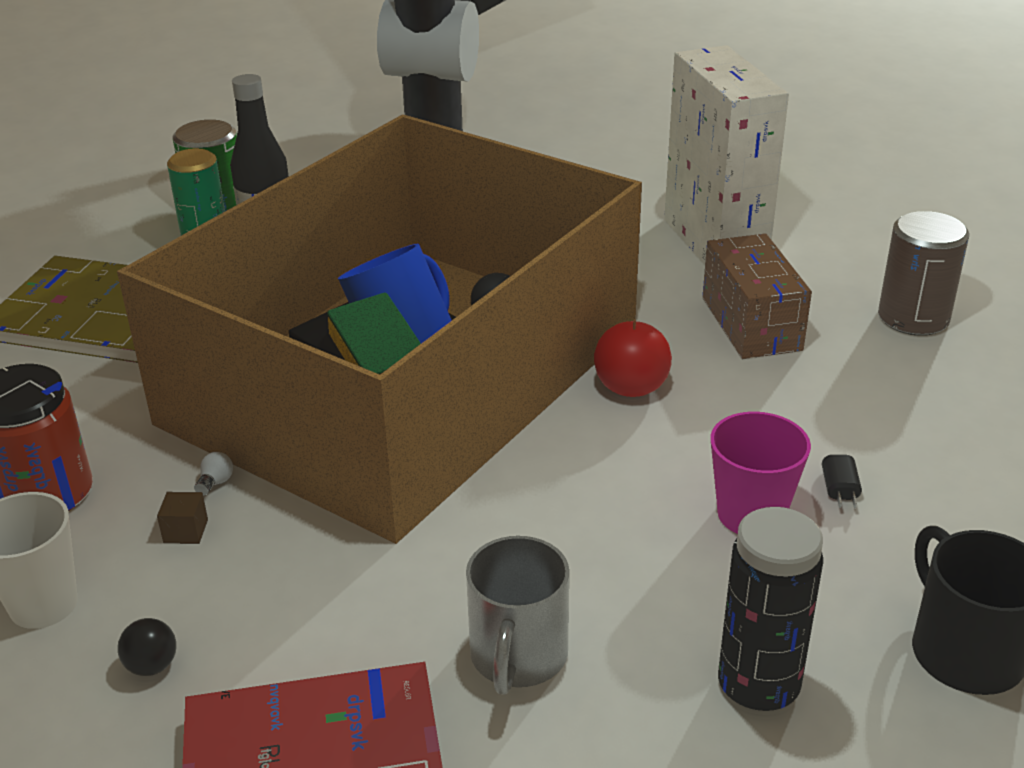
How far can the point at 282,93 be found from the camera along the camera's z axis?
1.858m

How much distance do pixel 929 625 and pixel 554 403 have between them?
1.409 ft

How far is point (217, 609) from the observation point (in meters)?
1.007

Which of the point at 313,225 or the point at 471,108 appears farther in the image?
the point at 471,108

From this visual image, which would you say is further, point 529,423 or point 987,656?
point 529,423

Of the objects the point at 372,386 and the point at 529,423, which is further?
the point at 529,423

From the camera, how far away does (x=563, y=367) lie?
122.0cm

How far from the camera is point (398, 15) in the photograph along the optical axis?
1.464 metres

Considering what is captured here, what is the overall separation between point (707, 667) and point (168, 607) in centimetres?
42.8

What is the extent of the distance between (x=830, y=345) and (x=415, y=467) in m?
0.490

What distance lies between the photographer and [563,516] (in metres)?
1.091

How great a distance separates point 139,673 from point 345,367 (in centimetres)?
27.5

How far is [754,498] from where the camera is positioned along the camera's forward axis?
3.385 ft

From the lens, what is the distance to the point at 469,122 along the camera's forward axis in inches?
69.43

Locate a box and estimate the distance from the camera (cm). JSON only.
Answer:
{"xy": [756, 296], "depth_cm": 124.1}

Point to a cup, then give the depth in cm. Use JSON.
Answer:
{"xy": [756, 451], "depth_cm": 108.9}

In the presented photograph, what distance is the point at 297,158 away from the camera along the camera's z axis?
5.506 ft

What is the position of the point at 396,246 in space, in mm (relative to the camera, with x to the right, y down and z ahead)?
(-131, -156, 1434)

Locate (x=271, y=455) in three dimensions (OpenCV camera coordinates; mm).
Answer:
(-212, 63, 1110)
